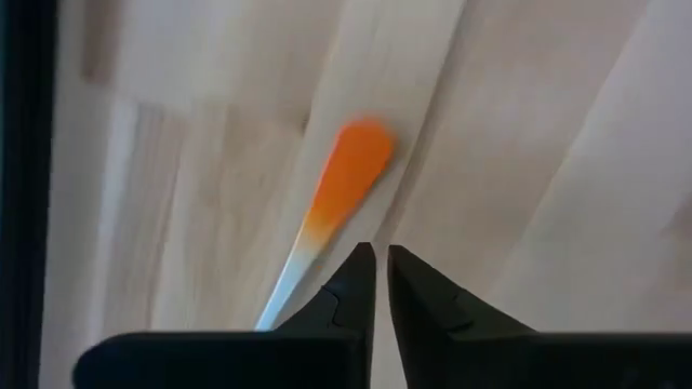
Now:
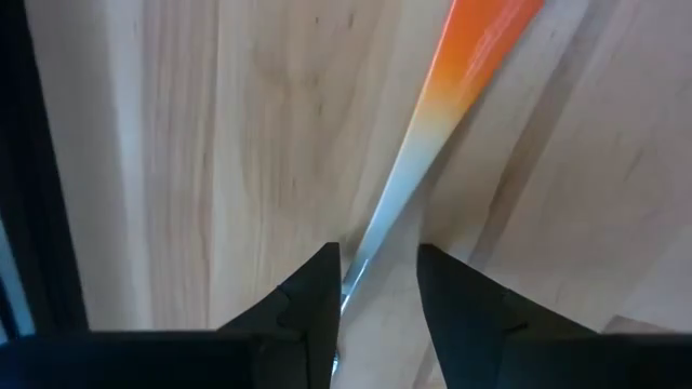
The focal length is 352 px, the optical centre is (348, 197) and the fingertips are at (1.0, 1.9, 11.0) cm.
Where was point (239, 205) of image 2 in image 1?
[179, 286]
